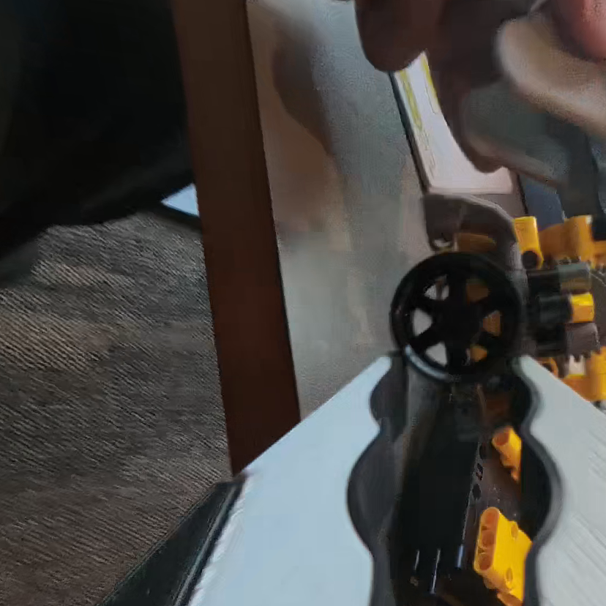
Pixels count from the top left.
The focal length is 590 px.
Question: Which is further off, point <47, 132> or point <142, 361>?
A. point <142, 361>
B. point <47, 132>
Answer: A

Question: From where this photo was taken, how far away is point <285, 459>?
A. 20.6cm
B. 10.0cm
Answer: B

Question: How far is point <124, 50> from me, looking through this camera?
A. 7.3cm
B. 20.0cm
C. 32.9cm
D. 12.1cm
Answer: C

